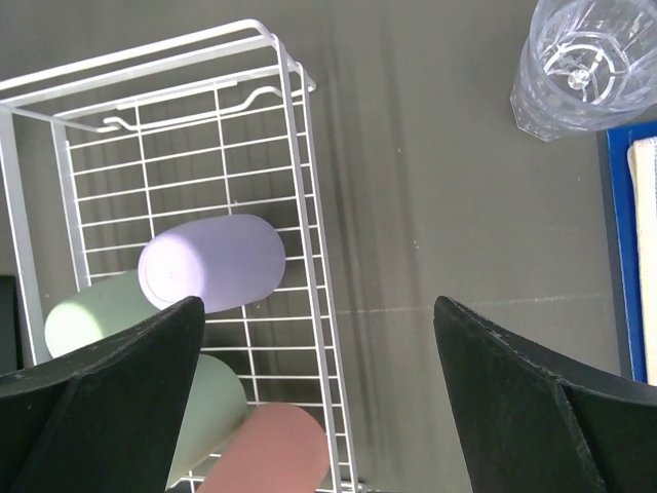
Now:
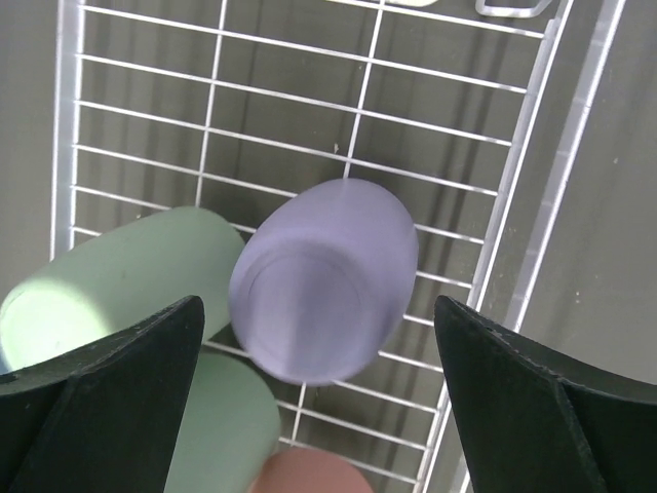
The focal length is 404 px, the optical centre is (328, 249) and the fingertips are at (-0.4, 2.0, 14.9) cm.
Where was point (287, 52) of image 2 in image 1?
[178, 159]
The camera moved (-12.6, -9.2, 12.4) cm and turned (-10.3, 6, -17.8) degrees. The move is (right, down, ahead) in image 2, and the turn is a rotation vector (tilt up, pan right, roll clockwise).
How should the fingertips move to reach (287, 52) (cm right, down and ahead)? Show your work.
Same point in image 1: (178, 159)
Lens distortion: small
Corrected for the turn = (178, 159) rotated by (10.3, -6, 17.8) degrees = (167, 19)
Parallax in x = 167 − 287 = -120 px
Pixels from centre = 167 − 328 = -161 px
Depth = (focal length × move right − pixels from centre × move ahead) ÷ parallax = (404 × (-12.6) − (-161) × 12.4) ÷ (-120) = (-5090.4 − (-1996.4)) ÷ (-120) = -3094 ÷ (-120) = 25.8 cm
Right of the camera = (x − centre x) × depth ÷ focal length = (287 − 328) × 25.8 ÷ 404 = -2.6 cm
Down from the camera = (y − centre y) × depth ÷ focal length = (52 − 249) × 25.8 ÷ 404 = -12.6 cm
Offset = (right, down, depth) − fingertips = (-2.6, -12.6, 25.8) − (-0.4, 2.0, 14.9) = (-2.2, -14.6, 10.9) cm
Between the fingers? no
